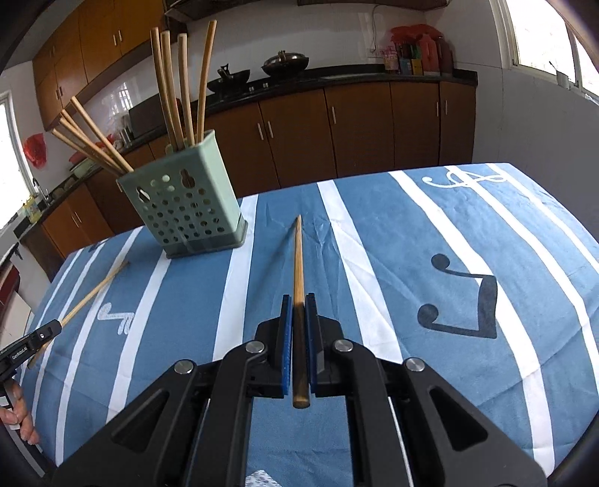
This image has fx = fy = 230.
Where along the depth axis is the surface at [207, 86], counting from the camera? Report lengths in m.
~1.188 m
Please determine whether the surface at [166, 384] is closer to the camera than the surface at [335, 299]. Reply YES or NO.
YES
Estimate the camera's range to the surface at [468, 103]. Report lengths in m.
~1.091 m
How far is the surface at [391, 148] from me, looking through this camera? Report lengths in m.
~1.345 m
